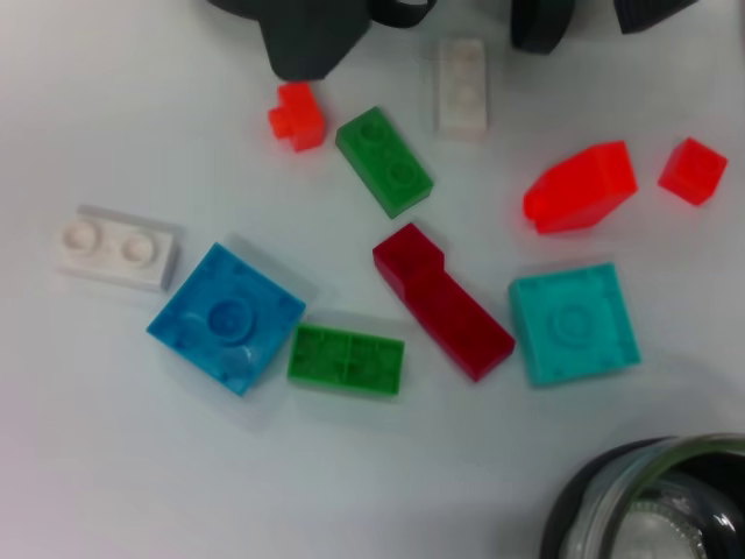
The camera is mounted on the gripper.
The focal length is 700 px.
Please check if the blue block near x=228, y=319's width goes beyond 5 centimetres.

no

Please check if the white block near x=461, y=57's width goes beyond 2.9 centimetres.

no

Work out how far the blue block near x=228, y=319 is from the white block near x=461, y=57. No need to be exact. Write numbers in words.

twelve centimetres

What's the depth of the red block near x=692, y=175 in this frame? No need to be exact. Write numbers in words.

twenty-three centimetres

